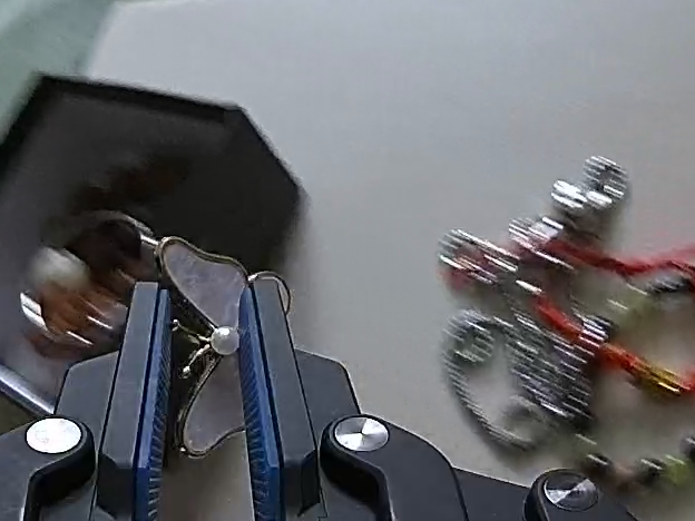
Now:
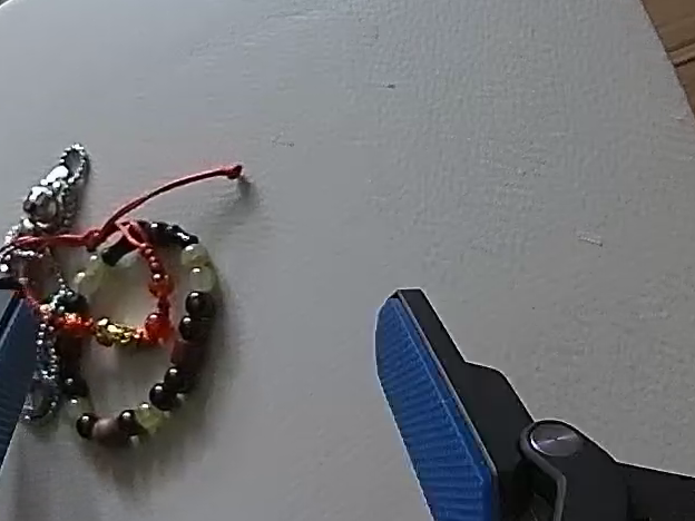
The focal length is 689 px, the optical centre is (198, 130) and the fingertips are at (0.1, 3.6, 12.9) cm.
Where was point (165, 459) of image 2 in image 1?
[669, 517]
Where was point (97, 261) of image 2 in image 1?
[640, 293]
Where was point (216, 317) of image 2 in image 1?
out of view
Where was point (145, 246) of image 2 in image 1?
out of view
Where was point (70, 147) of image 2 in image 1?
[606, 162]
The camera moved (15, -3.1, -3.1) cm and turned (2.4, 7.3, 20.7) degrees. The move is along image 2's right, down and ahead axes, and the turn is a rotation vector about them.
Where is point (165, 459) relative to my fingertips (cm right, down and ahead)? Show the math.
In image 1: (669, 517)
Lens distortion: too large to triangulate
Depth by eye ≈ 17.6 cm
Right of the camera ≈ -0.9 cm
Down from the camera ≈ 9.2 cm
Offset = (right, down, depth) − fingertips = (-0.9, 9.2, 17.6) − (0.1, 3.6, 12.9) = (-1.0, 5.6, 4.7) cm
Between the fingers? no
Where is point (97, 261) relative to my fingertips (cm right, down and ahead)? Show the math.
In image 1: (640, 293)
Lens distortion: too large to triangulate
Depth by eye ≈ 21.3 cm
Right of the camera = (x − centre x) × depth ÷ focal length = (97 − 198) × 21.3 ÷ 689 = -3.1 cm
Down from the camera = (y − centre y) × depth ÷ focal length = (261 − 130) × 21.3 ÷ 689 = 4.0 cm
Offset = (right, down, depth) − fingertips = (-3.1, 4.0, 21.3) − (0.1, 3.6, 12.9) = (-3.2, 0.4, 8.4) cm
Between the fingers? no
